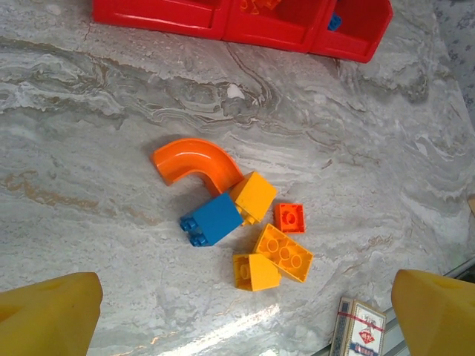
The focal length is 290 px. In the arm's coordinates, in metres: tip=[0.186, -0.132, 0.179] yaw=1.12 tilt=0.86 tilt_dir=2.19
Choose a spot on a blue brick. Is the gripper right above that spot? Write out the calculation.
Blue brick: at (213, 219)
Spot straight below the gripper: (142, 271)
Offset right in the image ~ 0.047 m
Offset up in the image ~ 0.042 m
Image right, in the arm's axes = (cos(yaw), sin(yaw)) = (cos(1.12), sin(1.12)) = (0.436, 0.900)
Image up, in the arm's axes = (-sin(yaw), cos(yaw)) = (-0.900, 0.436)
Move = offset right * image right + offset up * image up = 0.047 * (0.436, 0.900) + 0.042 * (-0.900, 0.436) = (-0.017, 0.061) m
Goal = tip + move = (0.186, -0.132) + (-0.017, 0.061) = (0.169, -0.071) m
Distance to move = sqrt((-0.017)**2 + 0.061**2) = 0.063 m
Lined up (within 0.02 m)? 0.063 >= 0.02, so no
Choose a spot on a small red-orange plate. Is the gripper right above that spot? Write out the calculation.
Small red-orange plate: at (289, 216)
Spot straight below the gripper: (142, 271)
Offset right in the image ~ 0.148 m
Offset up in the image ~ 0.056 m
Image right, in the arm's axes = (cos(yaw), sin(yaw)) = (cos(1.12), sin(1.12)) = (0.436, 0.900)
Image up, in the arm's axes = (-sin(yaw), cos(yaw)) = (-0.900, 0.436)
Move = offset right * image right + offset up * image up = 0.148 * (0.436, 0.900) + 0.056 * (-0.900, 0.436) = (0.014, 0.158) m
Goal = tip + move = (0.186, -0.132) + (0.014, 0.158) = (0.200, 0.026) m
Distance to move = sqrt(0.014**2 + 0.158**2) = 0.159 m
Lined up (within 0.02 m)? 0.159 >= 0.02, so no
